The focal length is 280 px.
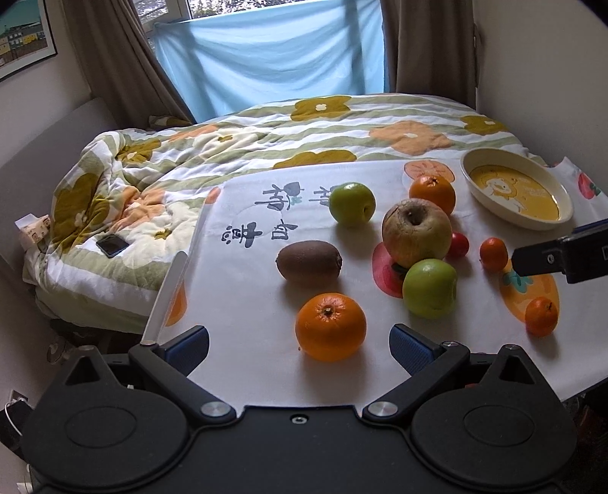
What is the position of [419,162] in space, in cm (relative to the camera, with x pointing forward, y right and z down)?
(42.8, 20.3, -17.2)

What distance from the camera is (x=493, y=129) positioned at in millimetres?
828

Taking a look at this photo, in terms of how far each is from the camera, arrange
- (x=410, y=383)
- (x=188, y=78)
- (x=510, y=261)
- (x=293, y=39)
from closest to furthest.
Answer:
(x=410, y=383) → (x=510, y=261) → (x=293, y=39) → (x=188, y=78)

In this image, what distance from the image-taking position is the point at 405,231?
0.822 feet

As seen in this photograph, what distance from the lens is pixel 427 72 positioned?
1168 mm

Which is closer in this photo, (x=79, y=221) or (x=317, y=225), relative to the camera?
(x=317, y=225)

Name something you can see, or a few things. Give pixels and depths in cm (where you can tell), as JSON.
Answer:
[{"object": "kiwi", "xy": [309, 261], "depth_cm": 27.4}, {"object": "big wrinkled apple", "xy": [416, 232], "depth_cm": 24.6}, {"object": "phone", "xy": [112, 245], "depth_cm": 73.1}, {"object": "small box", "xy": [32, 234]}, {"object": "flowered quilt", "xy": [266, 137], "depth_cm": 103.2}, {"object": "white printed cloth", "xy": [247, 296], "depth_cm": 29.5}]

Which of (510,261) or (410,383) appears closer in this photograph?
(410,383)

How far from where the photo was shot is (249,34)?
3.850 feet

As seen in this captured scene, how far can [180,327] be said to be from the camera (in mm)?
277

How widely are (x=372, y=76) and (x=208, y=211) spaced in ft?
4.99

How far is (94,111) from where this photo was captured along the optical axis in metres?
1.10

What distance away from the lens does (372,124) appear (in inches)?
37.85

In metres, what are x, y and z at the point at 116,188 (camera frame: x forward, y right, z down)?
(0.842, -0.662, -0.274)

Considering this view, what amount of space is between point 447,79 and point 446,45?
0.22 m

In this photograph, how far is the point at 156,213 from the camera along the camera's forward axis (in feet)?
2.69

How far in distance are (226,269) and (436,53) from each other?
1.59 m

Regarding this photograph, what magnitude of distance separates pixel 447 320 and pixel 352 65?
1.63m
